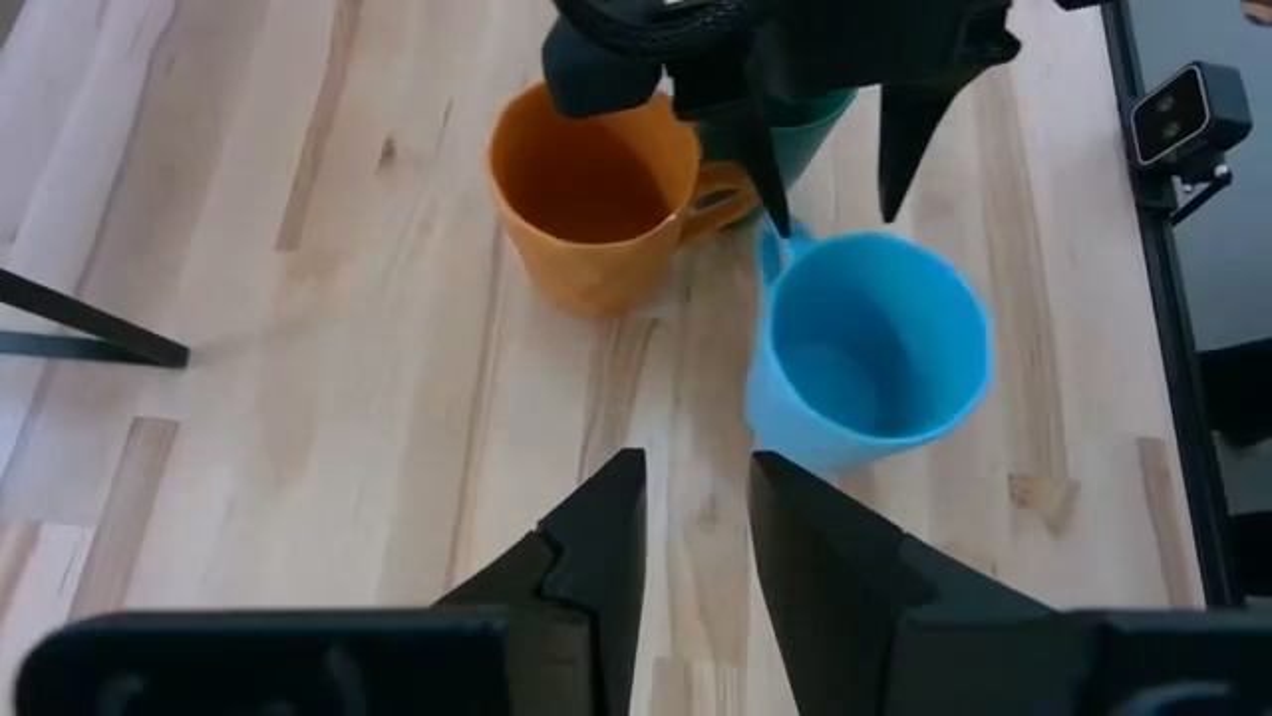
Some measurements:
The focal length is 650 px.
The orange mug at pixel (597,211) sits 35 centimetres from the camera.
